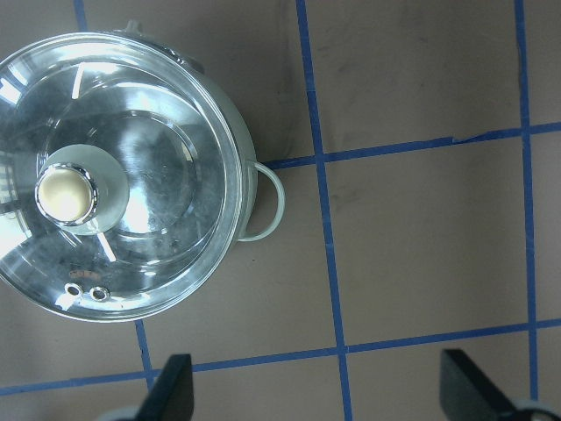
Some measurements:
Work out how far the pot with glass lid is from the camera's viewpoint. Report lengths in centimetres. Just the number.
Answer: 36.2
